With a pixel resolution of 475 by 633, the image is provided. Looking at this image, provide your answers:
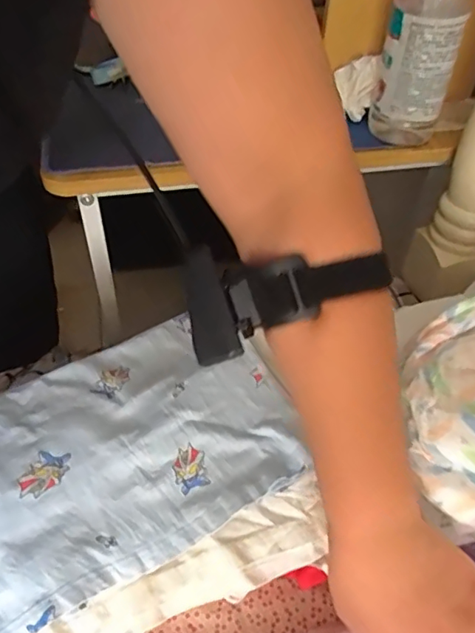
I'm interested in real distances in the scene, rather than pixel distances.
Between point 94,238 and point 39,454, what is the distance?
27.9cm

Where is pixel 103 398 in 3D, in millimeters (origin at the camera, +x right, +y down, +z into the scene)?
(-104, 64, 401)

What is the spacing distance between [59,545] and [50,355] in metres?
0.33

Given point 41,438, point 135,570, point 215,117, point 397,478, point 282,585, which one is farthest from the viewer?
point 282,585

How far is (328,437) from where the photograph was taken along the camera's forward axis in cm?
28.9

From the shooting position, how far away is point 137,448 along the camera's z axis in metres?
0.37

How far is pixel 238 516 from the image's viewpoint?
385 millimetres

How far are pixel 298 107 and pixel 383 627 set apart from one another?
0.28 m

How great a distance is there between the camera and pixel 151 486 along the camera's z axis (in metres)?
0.36

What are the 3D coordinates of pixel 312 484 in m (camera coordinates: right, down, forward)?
(0.057, 0.128, 0.391)

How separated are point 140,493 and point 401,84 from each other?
0.44 meters

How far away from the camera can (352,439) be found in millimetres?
286

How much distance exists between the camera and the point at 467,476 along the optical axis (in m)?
0.33

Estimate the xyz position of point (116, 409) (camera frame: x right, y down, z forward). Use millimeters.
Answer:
(-93, 71, 393)

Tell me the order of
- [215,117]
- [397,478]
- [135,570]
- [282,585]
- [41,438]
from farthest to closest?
1. [282,585]
2. [41,438]
3. [135,570]
4. [397,478]
5. [215,117]

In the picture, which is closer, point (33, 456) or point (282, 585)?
point (33, 456)

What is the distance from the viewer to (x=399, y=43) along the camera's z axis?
0.50 m

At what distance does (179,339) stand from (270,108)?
240 mm

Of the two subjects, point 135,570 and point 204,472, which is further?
point 204,472

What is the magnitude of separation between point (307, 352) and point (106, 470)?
17.5cm

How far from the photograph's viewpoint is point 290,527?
38.9cm

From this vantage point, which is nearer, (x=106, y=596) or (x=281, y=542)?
(x=106, y=596)

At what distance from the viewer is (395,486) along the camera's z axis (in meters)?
0.28
